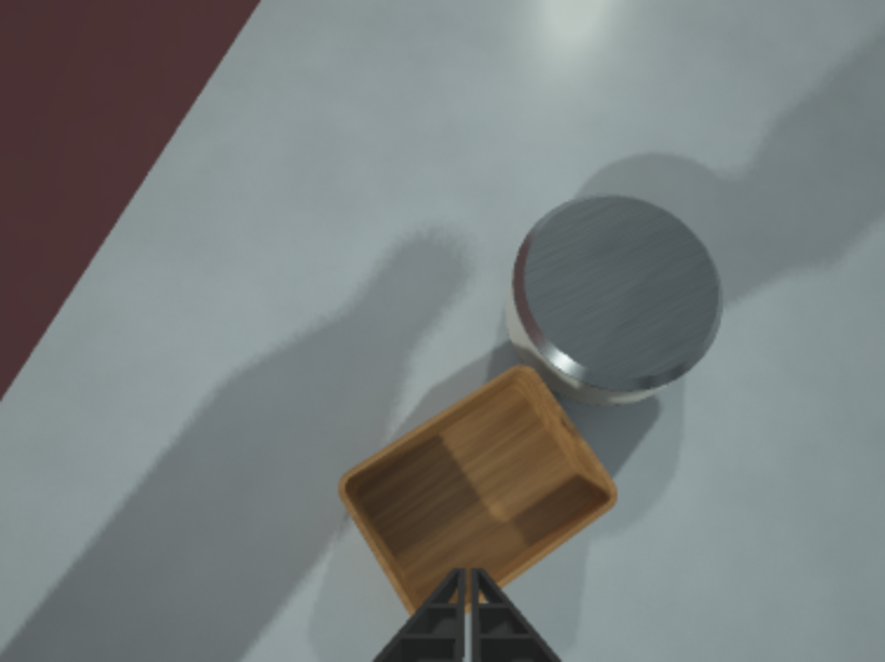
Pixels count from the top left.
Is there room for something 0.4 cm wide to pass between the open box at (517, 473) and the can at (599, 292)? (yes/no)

yes

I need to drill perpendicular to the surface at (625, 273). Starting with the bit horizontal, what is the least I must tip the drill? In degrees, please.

90 deg

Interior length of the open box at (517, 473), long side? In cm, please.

8.0 cm

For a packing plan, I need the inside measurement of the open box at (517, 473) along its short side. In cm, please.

5.8 cm

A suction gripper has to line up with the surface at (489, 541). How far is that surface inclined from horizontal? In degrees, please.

0 deg

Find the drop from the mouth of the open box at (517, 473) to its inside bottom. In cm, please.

2.7 cm

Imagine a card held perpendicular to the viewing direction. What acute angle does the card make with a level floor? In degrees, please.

20 deg

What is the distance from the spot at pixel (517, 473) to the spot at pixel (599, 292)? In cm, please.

7.9 cm

